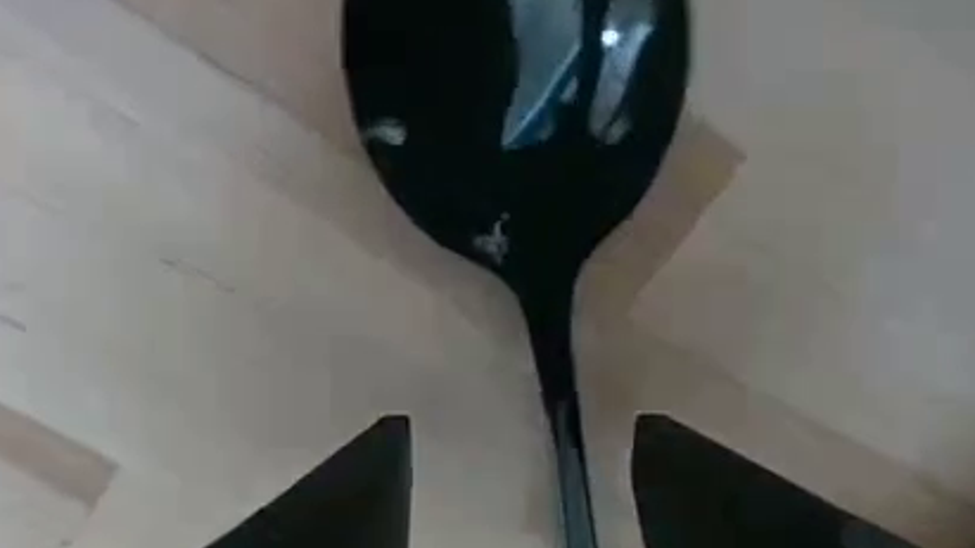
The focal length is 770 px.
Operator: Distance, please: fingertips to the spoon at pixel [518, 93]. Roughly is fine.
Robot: Close to 5 cm.
